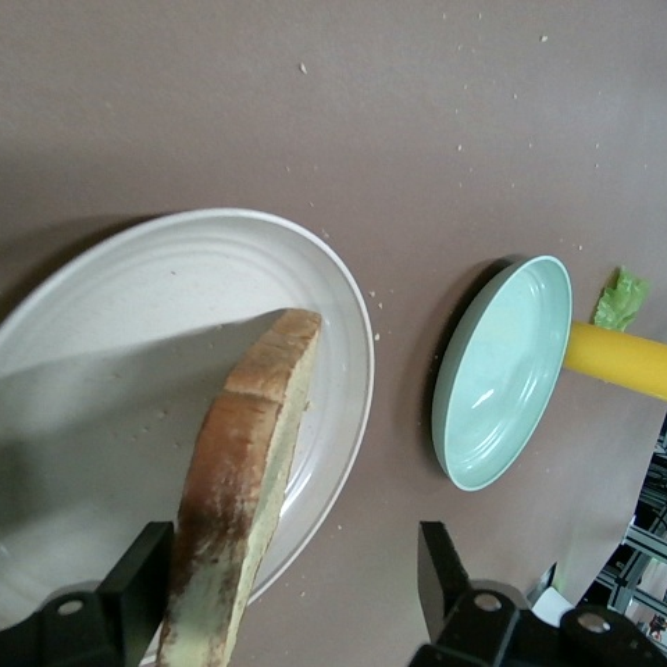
Would a robot that picked up the slice and carried it to the blue plate at [500, 367] need to move it farther from the camera or closer to the camera?
Farther

Horizontally in the image, which side of the blue plate at [500, 367] is the gripper on?
Left

In this photo, is the slice on the left or the right side of the gripper?
Left

In the image, should the slice move up or down to reach the blue plate at [500, 367]?
Up

